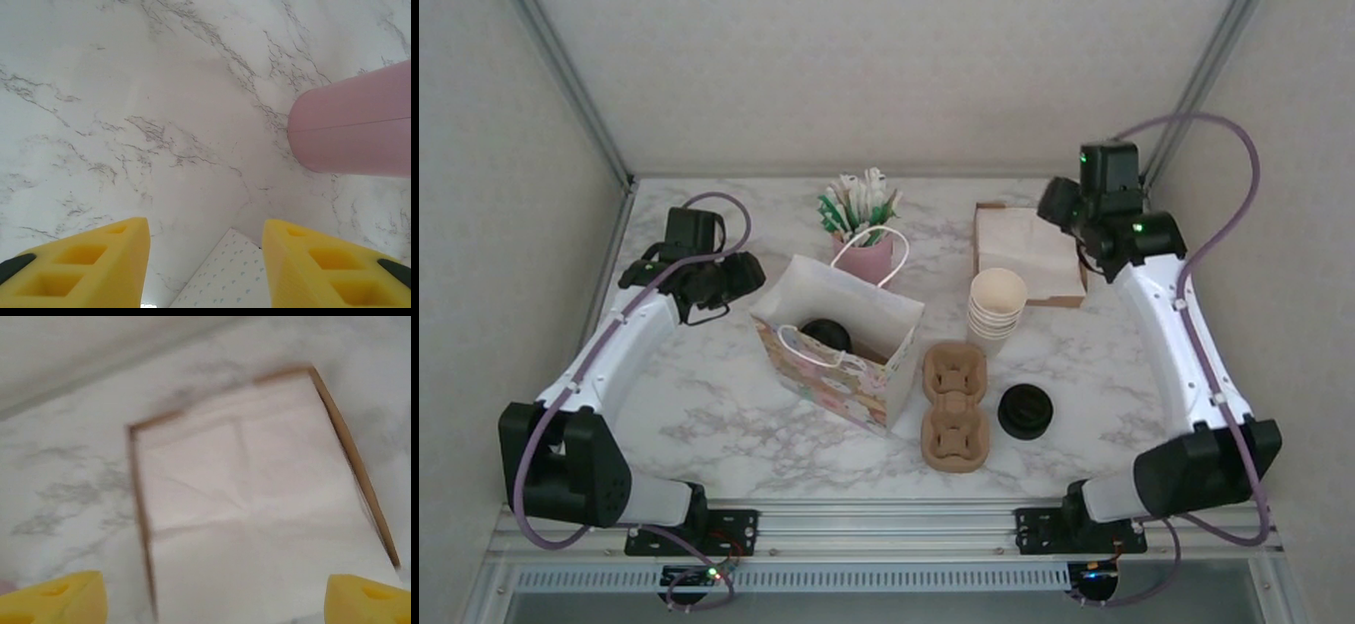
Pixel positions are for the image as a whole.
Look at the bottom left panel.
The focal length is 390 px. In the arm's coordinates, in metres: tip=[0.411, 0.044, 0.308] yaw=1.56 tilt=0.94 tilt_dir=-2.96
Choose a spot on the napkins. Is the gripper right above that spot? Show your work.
Napkins: pixel (253, 508)
Where the gripper would land: (292, 621)
Gap right in the image ≈ -0.029 m
Gap up in the image ≈ 0.096 m
Image right, in the arm's axes = (cos(yaw), sin(yaw)) = (cos(1.56), sin(1.56)) = (0.011, 1.000)
Image up, in the arm's axes = (-sin(yaw), cos(yaw)) = (-1.000, 0.011)
Move = gap right · image right + gap up · image up = -0.029 · (0.011, 1.000) + 0.096 · (-1.000, 0.011) = (-0.096, -0.028) m
New position = tip + move = (0.411, 0.044) + (-0.096, -0.028) = (0.315, 0.016) m
Length of the move = √((-0.096)² + (-0.028)²) = 0.100 m
Lined up (within 0.02 m)? 0.100 ≥ 0.02, so no
